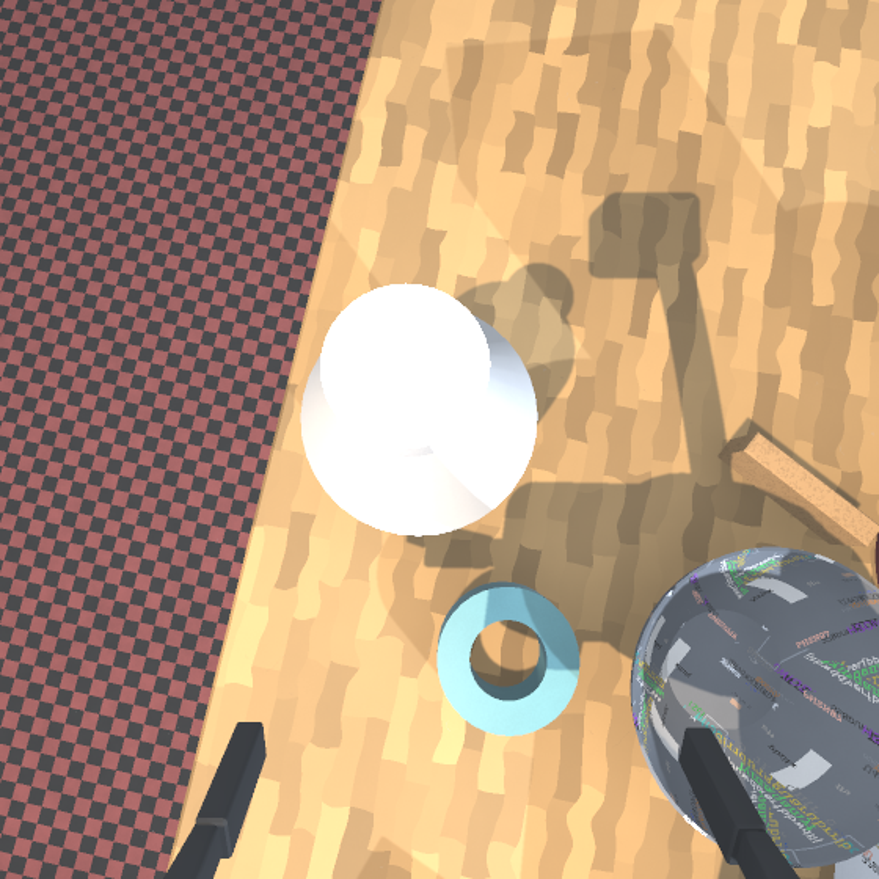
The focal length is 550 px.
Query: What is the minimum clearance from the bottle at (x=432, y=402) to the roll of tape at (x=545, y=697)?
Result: Approximately 3.0 cm.
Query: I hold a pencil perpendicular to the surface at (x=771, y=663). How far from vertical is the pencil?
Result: Approximately 1 degree.
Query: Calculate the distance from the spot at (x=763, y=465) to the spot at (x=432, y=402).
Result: Approximately 19.4 cm.
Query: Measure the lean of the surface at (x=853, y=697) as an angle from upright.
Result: Approximately 36 degrees.
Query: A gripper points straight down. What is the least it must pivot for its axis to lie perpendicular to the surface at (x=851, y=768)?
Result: Approximately 57 degrees.
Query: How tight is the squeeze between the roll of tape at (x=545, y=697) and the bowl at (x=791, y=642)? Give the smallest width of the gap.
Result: Approximately 2.2 cm.
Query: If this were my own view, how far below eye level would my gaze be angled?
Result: Approximately 82 degrees.
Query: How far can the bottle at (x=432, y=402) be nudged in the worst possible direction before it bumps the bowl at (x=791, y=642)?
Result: Approximately 7.3 cm.
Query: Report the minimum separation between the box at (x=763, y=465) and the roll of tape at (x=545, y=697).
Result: Approximately 10.3 cm.
